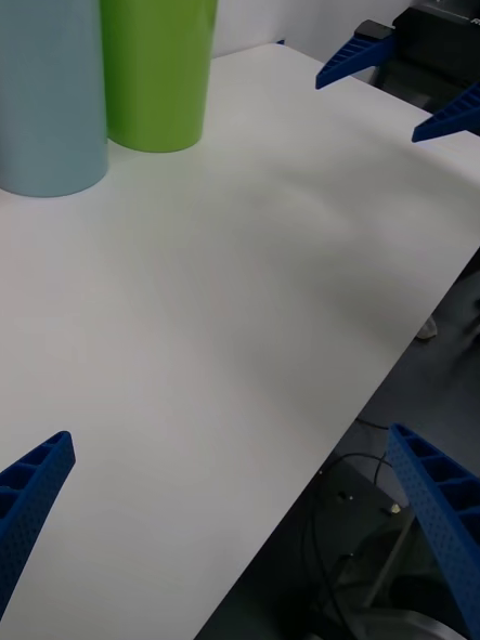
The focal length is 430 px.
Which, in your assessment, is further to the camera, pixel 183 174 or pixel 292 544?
pixel 292 544

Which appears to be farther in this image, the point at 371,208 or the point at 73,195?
the point at 371,208

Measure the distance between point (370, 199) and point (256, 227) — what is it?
0.192 metres

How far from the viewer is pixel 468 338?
5.072 feet

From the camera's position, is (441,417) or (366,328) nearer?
(366,328)

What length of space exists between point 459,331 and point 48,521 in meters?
1.588

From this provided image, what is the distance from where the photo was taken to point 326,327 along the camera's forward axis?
0.433 metres

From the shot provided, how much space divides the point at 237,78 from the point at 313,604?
38.41 inches

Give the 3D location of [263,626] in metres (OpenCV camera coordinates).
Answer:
(0.044, 0.569, 0.784)

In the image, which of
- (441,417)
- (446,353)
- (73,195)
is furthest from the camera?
(446,353)

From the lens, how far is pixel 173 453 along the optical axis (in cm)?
32.7

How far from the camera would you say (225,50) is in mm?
850

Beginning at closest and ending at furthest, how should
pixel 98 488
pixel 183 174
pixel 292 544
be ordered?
pixel 98 488
pixel 183 174
pixel 292 544

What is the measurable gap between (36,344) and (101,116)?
0.277 meters

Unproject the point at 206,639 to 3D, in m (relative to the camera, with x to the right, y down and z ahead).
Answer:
(-0.061, 0.579, 0.764)

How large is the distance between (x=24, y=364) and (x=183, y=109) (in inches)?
15.27

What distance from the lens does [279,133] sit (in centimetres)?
68.5

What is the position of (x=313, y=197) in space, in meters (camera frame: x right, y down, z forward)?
(0.101, -0.168, 0.585)

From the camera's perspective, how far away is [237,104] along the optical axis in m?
0.724

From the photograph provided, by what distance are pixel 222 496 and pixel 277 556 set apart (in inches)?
26.03

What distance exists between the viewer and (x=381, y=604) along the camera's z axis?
0.501m

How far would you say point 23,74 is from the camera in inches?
15.27

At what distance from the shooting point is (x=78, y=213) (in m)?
0.485
